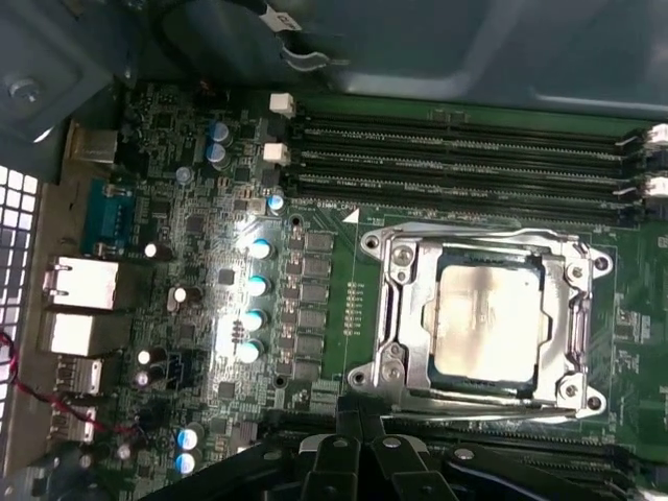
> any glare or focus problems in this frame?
There's bright glare on the shiny metal and the image is a bit soft, but the main parts are still easy to make out.
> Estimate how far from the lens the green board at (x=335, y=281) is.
That's 6.8 inches.
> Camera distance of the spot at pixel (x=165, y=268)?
Somewhere near 6.9 inches.
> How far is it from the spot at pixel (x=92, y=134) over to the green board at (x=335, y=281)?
4.3 inches or so.
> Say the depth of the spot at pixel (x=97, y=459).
About 6.6 inches.
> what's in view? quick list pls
A green motherboard in a metal case with a CPU in its socket, memory slots, capacitors, rear ports, a red wire, and a black gripper at the bottom edge.
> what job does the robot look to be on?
Computer assembly or disassembly, probably
